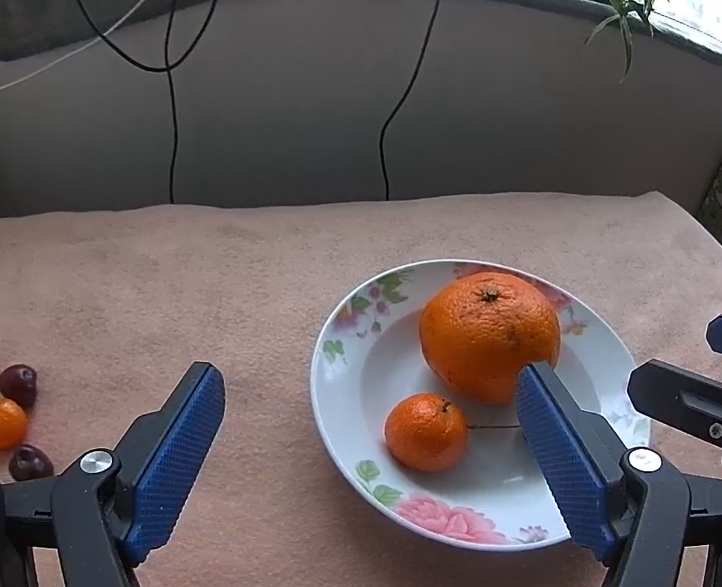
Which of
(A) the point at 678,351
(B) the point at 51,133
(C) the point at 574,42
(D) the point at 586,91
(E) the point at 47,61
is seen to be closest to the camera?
(A) the point at 678,351

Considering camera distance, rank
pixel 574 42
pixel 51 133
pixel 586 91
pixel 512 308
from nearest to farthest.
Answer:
1. pixel 512 308
2. pixel 51 133
3. pixel 574 42
4. pixel 586 91

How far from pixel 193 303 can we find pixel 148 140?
248 mm

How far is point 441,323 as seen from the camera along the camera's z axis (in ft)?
0.714

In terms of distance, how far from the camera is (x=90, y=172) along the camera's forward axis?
1.412ft

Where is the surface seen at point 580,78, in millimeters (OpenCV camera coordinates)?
(279, -265, 486)

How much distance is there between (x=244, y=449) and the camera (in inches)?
8.25

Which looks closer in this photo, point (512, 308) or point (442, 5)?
point (512, 308)

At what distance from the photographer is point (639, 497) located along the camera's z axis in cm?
6.4

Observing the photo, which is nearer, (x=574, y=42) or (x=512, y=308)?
(x=512, y=308)

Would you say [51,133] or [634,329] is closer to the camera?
[634,329]

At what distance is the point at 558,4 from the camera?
16.40 inches

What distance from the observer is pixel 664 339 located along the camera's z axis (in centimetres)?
28.5

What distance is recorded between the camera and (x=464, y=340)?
8.15 inches

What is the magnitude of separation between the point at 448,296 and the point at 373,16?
31.9cm

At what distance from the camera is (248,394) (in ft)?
0.762

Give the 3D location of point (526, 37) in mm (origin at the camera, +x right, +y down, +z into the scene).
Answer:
(188, -285, 437)

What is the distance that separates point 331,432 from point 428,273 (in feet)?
0.402

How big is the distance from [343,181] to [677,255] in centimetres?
36.6

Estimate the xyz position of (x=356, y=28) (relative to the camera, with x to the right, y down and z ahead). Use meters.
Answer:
(-0.005, -0.258, 0.395)

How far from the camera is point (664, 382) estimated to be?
4.83 inches

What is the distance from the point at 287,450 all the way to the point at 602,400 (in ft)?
0.552
